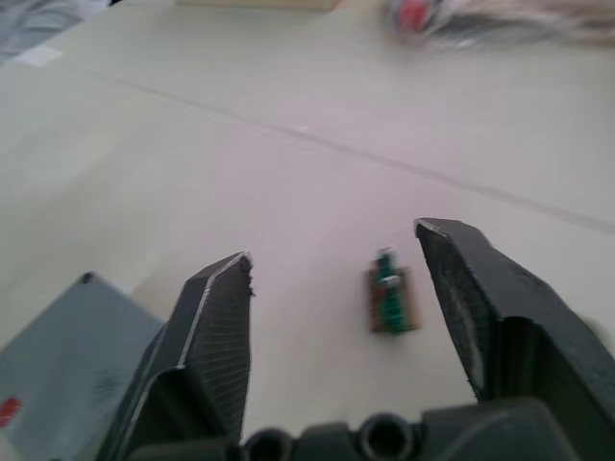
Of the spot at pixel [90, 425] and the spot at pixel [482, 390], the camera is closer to the spot at pixel [482, 390].
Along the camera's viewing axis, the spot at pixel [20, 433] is 13.1 cm out.
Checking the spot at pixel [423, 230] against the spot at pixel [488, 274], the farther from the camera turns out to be the spot at pixel [423, 230].
